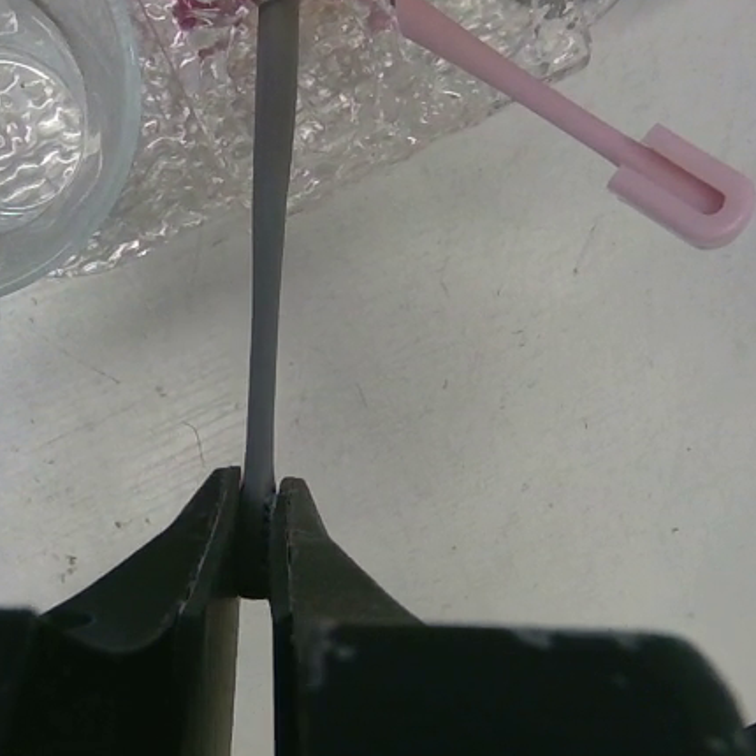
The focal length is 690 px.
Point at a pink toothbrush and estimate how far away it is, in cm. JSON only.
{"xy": [668, 181], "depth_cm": 14.5}
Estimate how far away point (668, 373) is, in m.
0.31
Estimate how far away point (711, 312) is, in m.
0.30
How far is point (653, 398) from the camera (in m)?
0.31
